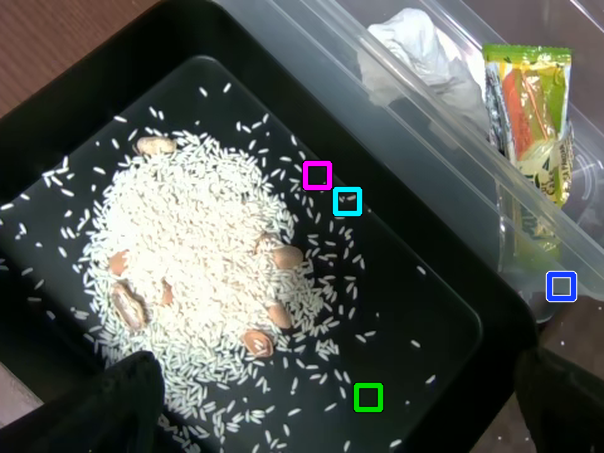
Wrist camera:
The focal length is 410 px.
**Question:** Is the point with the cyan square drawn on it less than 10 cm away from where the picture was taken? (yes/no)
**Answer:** No

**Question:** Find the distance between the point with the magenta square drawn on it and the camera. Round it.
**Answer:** Approximately 25 cm

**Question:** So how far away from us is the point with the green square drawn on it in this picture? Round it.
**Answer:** Approximately 23 cm

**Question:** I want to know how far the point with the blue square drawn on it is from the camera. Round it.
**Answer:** Approximately 20 cm

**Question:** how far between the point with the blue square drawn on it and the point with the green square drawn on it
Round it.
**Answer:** Approximately 12 cm

